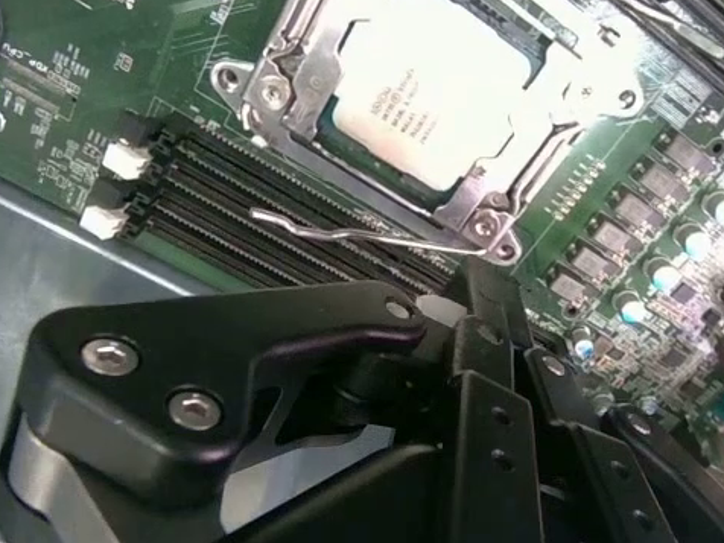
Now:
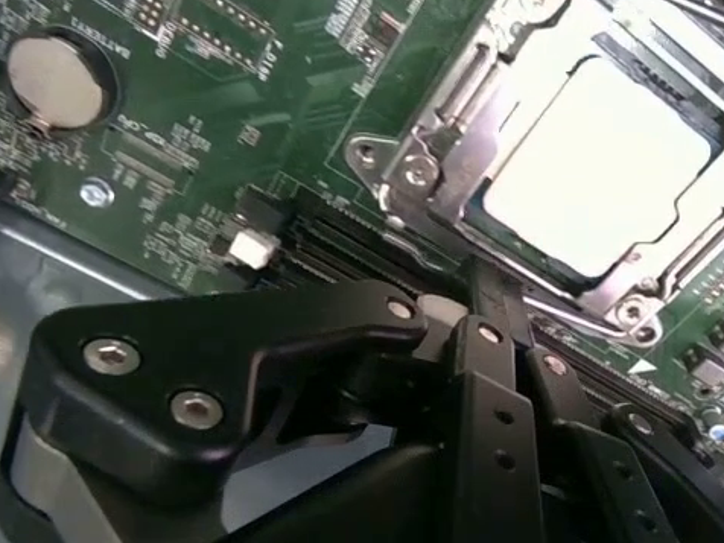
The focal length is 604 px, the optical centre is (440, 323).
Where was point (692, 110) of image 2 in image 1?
[514, 31]
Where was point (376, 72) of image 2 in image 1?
[230, 0]
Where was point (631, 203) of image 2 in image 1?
[468, 118]
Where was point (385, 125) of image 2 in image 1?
[243, 50]
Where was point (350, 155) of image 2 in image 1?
[216, 80]
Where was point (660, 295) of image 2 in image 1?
[511, 211]
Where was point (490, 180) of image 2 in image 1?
[337, 97]
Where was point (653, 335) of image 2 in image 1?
[513, 253]
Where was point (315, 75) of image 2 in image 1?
[176, 3]
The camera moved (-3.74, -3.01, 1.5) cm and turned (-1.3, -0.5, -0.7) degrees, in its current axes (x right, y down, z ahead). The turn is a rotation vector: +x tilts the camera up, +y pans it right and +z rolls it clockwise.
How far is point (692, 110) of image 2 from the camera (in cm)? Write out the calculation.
In image 1: (514, 31)
Lens distortion: small
Without the rotation = (514, 31) rotated by (1.3, 0.5, 0.7) degrees = (524, 15)
Shift in x = 524 - 692 = -168 px
Pixels from centre = 524 - 440 = 84 px
Depth = (focal length · move right - pixels from centre · move ahead) / shift = (604 · (-3.74) - 84 · 1.5) / (-168) = (-2258.96 - 126) / (-168) = -2384.96 / (-168) = 14.2 cm
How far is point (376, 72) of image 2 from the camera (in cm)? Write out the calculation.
In image 1: (230, 0)
Lens distortion: small
Without the rotation = (230, 0) rotated by (1.3, 0.5, 0.7) degrees = (237, -19)
Shift in x = 237 - 376 = -139 px
Pixels from centre = 237 - 440 = -203 px
Depth = (focal length · move right - pixels from centre · move ahead) / shift = (604 · (-3.74) - (-203) · 1.5) / (-139) = (-2258.96 - (-304.5)) / (-139) = -1954.46 / (-139) = 14.1 cm
